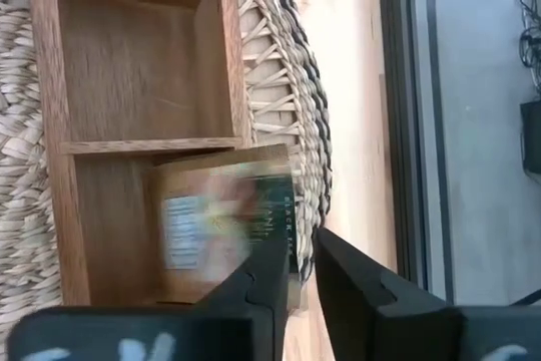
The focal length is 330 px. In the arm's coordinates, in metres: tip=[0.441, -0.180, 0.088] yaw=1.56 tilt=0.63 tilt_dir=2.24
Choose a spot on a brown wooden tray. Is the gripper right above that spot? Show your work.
Brown wooden tray: at (140, 59)
Where the gripper would land: (264, 228)
Offset right in the image: about -0.040 m
Offset up in the image: about 0.082 m
Image right, in the arm's axes = (cos(yaw), sin(yaw)) = (cos(1.56), sin(1.56)) = (0.011, 1.000)
Image up, in the arm's axes = (-sin(yaw), cos(yaw)) = (-1.000, 0.011)
Move = offset right * image right + offset up * image up = -0.040 * (0.011, 1.000) + 0.082 * (-1.000, 0.011) = (-0.082, -0.039) m
Target = tip + move = (0.441, -0.180) + (-0.082, -0.039) = (0.359, -0.219) m
Length of the move = sqrt((-0.082)^2 + (-0.039)^2) = 0.091 m
Lined up (within 0.02 m)? 0.091 >= 0.02, so no
